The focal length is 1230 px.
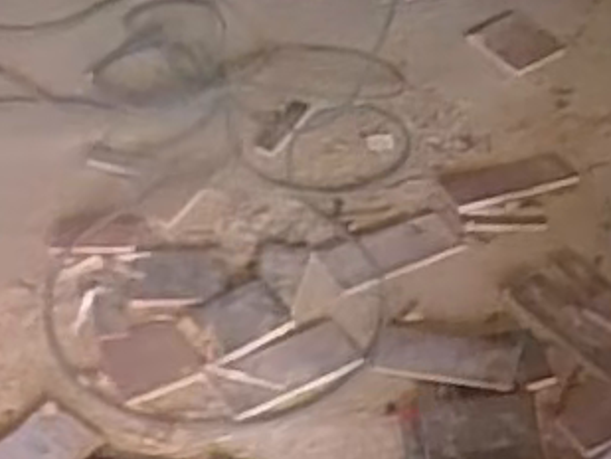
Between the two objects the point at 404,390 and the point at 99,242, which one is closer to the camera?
the point at 404,390

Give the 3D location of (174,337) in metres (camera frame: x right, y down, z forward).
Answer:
(-0.218, 0.180, 2.074)

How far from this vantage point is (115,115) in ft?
8.454

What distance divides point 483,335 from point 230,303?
435mm

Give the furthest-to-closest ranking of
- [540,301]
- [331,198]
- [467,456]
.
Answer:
[331,198] → [540,301] → [467,456]

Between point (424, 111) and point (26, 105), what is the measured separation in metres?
0.878

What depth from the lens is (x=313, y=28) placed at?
271.5cm

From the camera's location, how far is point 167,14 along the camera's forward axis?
2805mm

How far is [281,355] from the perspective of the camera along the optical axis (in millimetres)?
2008

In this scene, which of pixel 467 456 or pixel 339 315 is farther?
pixel 339 315

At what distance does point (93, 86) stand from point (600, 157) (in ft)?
3.570

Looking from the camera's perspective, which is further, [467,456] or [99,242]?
[99,242]

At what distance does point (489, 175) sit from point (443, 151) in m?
0.121

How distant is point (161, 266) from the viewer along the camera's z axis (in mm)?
2209

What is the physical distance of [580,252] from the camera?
2.198 meters

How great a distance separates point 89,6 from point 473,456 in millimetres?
1541

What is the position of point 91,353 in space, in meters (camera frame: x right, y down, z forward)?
(-0.355, 0.206, 2.077)

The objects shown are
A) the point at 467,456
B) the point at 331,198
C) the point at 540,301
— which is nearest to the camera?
the point at 467,456

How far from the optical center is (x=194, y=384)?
1.987 meters

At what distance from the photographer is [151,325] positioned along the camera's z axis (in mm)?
2106

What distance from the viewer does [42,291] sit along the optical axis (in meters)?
2.158

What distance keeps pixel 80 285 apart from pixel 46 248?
10.3 cm

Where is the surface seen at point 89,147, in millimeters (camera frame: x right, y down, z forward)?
(-424, -162, 2444)
